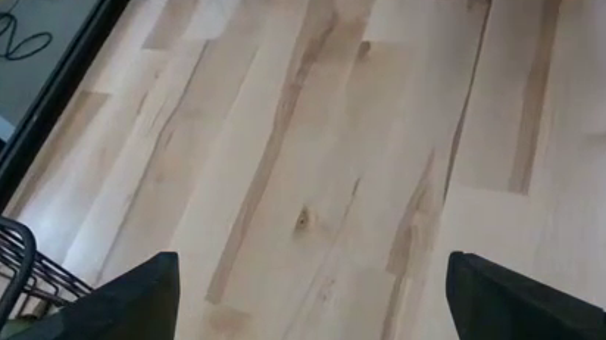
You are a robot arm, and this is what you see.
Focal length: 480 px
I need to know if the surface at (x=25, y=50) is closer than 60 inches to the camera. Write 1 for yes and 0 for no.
0
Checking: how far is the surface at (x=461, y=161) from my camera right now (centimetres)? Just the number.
30.2
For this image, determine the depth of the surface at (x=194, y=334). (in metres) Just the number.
0.295
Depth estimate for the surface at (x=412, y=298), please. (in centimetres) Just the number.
26.9
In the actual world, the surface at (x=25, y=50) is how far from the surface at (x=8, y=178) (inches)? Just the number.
81.9
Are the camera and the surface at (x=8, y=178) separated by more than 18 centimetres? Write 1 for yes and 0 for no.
1
